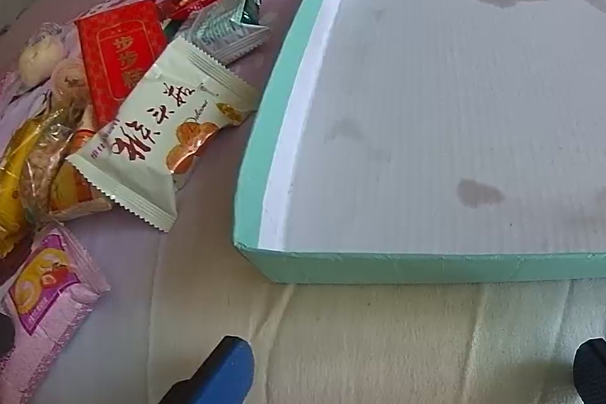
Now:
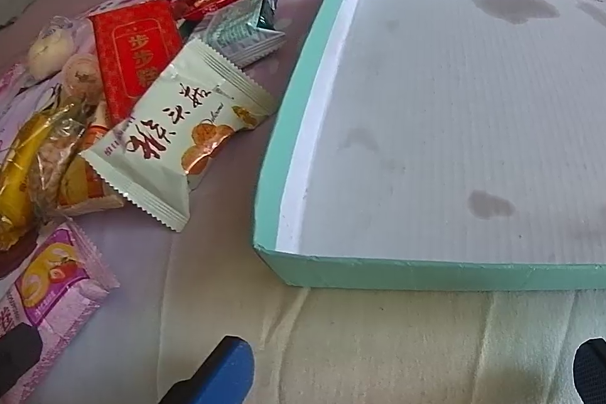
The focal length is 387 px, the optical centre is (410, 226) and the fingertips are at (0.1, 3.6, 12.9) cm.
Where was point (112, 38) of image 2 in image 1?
[96, 41]
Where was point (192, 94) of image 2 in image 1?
[176, 93]
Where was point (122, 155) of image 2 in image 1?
[108, 157]
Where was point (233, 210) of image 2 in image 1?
[217, 207]
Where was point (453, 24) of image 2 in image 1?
[440, 10]
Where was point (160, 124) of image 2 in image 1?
[144, 125]
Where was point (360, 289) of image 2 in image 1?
[345, 284]
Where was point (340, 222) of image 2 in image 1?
[326, 215]
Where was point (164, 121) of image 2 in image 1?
[148, 121]
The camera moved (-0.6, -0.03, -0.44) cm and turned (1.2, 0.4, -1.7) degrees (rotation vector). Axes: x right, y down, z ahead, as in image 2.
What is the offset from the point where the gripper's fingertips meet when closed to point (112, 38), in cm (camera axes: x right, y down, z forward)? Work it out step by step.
Same point in image 1: (96, 41)
Lens distortion: too large to triangulate
Depth: about 15.4 cm
Right of the camera: about -17.3 cm
Down from the camera: about -10.9 cm
Offset = (right, down, depth) - fingertips = (-17.3, -10.9, 15.4) - (0.1, 3.6, 12.9) = (-17.4, -14.5, 2.5) cm
Between the fingers? no
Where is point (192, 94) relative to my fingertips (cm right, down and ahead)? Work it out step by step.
Same point in image 1: (176, 93)
Lens distortion: too large to triangulate
Depth: about 16.0 cm
Right of the camera: about -10.7 cm
Down from the camera: about -6.5 cm
Offset = (right, down, depth) - fingertips = (-10.7, -6.5, 16.0) - (0.1, 3.6, 12.9) = (-10.8, -10.1, 3.1) cm
Between the fingers? no
